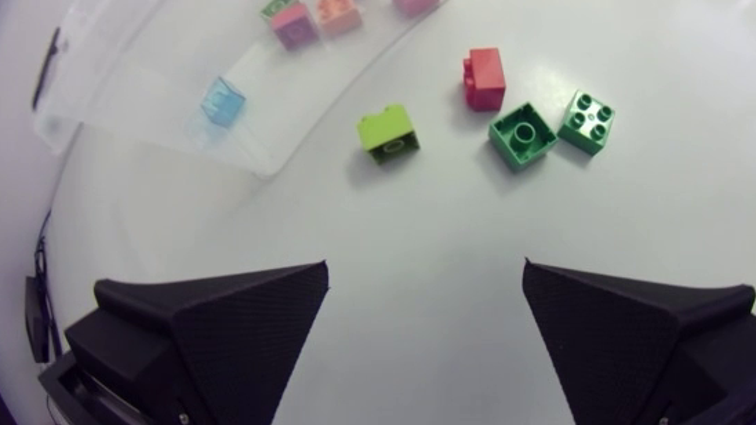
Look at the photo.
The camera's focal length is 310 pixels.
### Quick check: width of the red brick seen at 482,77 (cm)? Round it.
3 cm, roughly.

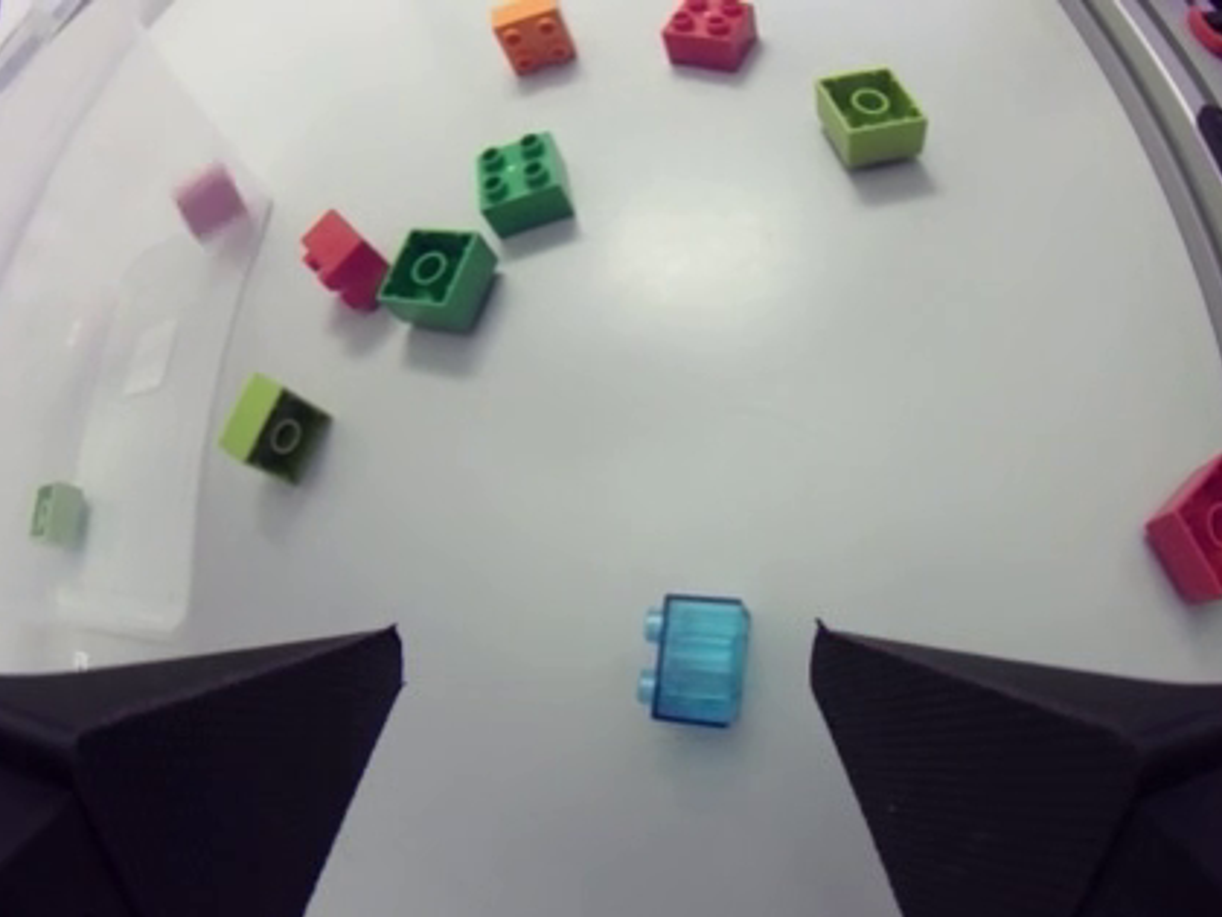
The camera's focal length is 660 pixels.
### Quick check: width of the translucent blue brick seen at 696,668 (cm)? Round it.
2 cm, roughly.

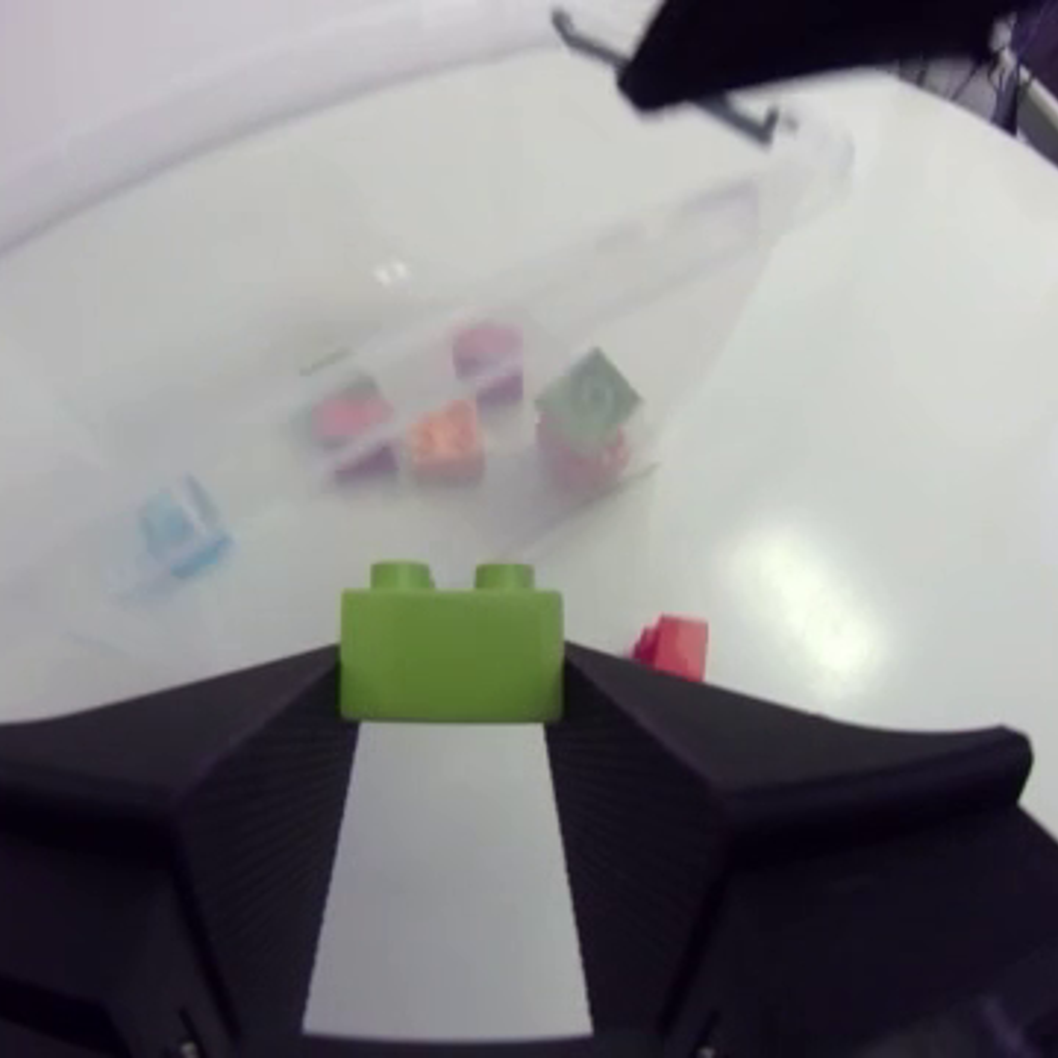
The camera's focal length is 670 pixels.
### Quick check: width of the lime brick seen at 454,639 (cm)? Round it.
2 cm, roughly.

